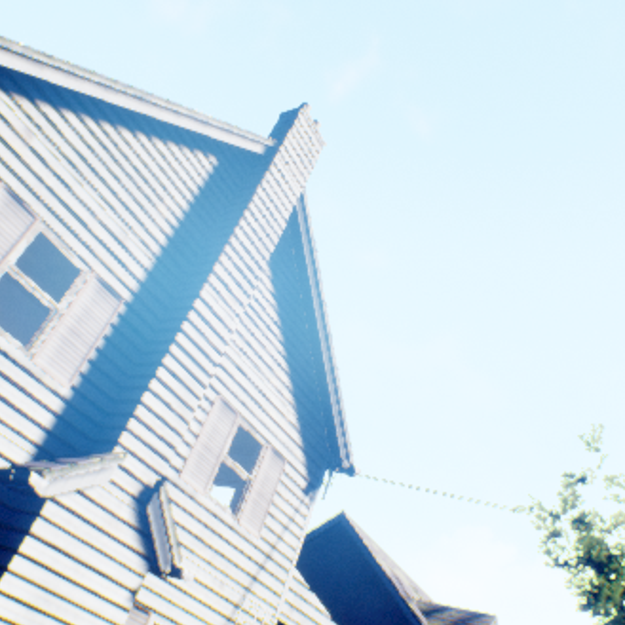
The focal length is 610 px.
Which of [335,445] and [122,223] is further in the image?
[335,445]

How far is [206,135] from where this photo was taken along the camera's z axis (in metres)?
10.7

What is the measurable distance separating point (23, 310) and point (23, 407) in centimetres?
437

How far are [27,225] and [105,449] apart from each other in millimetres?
3247

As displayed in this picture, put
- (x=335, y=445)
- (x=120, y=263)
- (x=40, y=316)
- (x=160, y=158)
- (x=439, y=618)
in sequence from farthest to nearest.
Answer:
1. (x=439, y=618)
2. (x=335, y=445)
3. (x=40, y=316)
4. (x=160, y=158)
5. (x=120, y=263)

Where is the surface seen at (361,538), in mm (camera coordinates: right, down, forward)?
(2218, 10356, 28170)

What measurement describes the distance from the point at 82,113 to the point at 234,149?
343 centimetres

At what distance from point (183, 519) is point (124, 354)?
9.71 ft

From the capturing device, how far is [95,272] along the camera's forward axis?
29.6 ft

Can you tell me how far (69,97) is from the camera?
349 inches

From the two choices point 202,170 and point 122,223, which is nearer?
point 122,223

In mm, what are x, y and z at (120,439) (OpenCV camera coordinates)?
(-2678, 1757, 8430)

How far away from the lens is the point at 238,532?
437 inches

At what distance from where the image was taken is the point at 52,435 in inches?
324

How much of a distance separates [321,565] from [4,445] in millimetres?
24013

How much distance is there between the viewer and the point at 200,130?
1052 cm

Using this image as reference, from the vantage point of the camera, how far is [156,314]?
992 cm

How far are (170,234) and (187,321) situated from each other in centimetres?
167

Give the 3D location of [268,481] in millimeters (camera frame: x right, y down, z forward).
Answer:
(-872, 3276, 11878)

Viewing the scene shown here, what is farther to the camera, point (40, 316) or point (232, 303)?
point (40, 316)

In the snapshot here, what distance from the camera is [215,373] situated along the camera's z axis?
1094cm

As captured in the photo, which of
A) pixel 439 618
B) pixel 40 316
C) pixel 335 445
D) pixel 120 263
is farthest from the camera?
pixel 439 618

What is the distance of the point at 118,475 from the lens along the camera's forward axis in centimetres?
836
